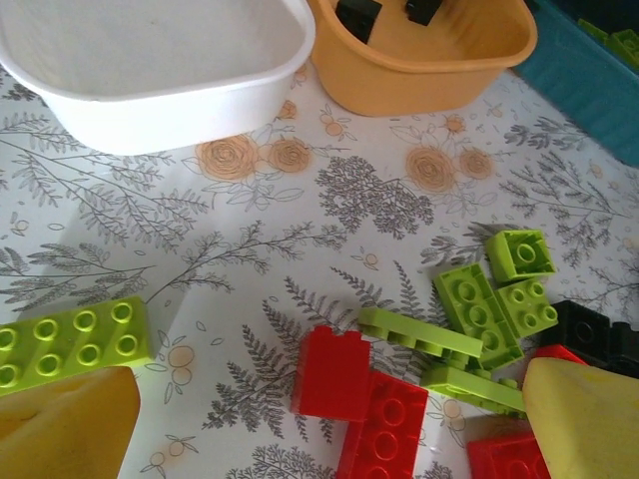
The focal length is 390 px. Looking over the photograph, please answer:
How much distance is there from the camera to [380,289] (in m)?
0.24

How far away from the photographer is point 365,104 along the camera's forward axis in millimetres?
278

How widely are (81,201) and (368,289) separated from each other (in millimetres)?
178

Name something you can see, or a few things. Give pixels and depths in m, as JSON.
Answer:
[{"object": "dark teal plastic tray", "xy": [590, 90], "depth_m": 0.314}]

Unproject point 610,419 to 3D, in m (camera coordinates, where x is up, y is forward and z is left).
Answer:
(-0.031, 0.066, -0.050)

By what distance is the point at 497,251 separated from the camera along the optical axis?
256mm

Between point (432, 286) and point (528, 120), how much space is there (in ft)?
0.63

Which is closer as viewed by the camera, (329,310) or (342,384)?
(342,384)

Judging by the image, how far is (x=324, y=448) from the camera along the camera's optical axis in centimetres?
20.2

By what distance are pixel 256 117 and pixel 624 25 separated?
0.40m

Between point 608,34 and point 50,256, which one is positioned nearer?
point 50,256

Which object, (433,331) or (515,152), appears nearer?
(433,331)

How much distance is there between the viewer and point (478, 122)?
32.2 centimetres

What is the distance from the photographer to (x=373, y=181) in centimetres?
27.5

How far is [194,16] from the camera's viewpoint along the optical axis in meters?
0.29

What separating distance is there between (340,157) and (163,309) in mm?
154

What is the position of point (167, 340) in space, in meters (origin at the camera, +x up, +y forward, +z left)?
(-0.053, 0.205, 0.082)

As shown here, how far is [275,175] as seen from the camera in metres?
0.26
